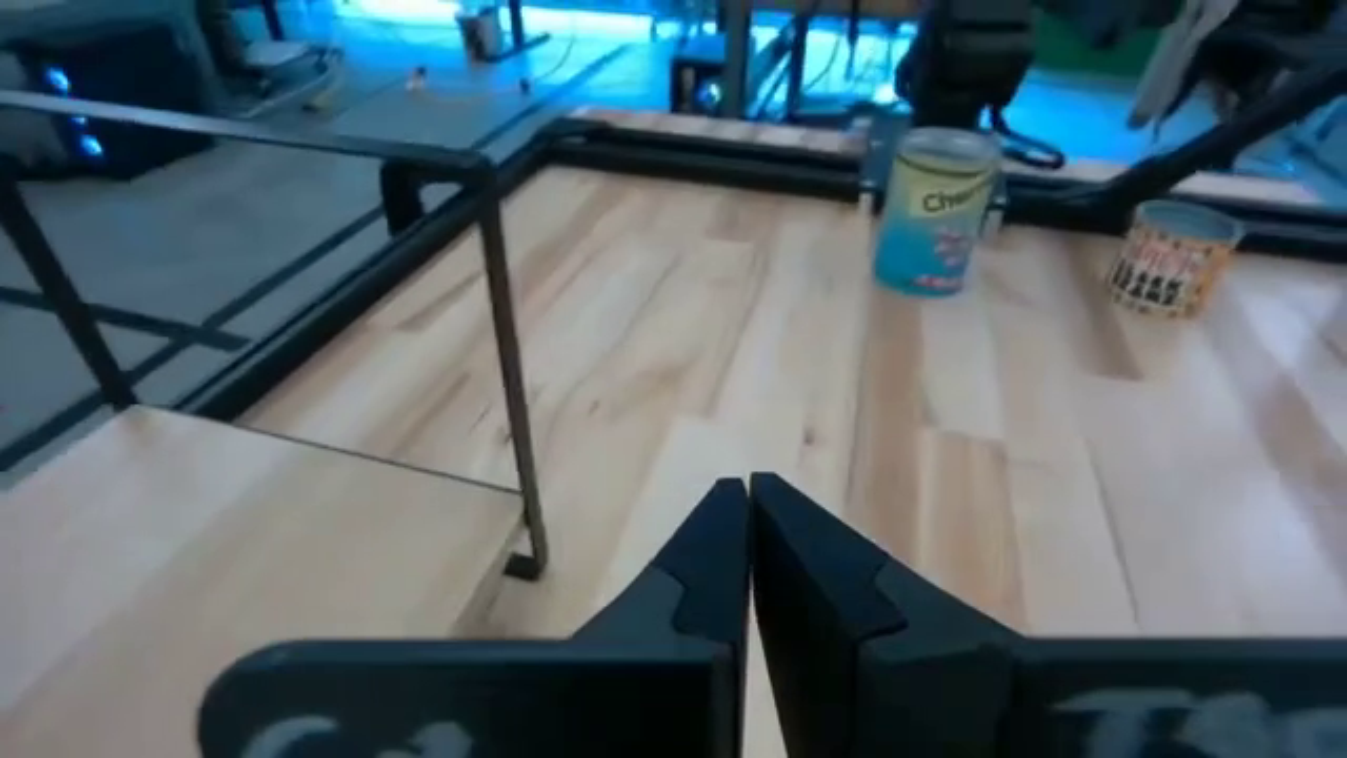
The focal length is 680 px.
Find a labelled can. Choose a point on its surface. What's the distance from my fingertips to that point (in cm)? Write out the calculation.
Where the fingertips would meet: pixel (743, 505), depth ~ 11.0 cm
Labelled can: pixel (948, 158), depth ~ 42.9 cm
Forward = object depth - fingertip depth = 42.9 - 11.0 = 31.9 cm
Right of the fingertips ~ 15.9 cm
Down from the fingertips ~ -16.2 cm
Distance = sqrt(forward**2 + right**2 + down**2) = sqrt(31.9**2 + 15.9**2 + (-16.2)**2) = 39.2 cm
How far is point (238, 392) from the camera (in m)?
0.367
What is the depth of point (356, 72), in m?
3.656
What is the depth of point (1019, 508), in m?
0.329
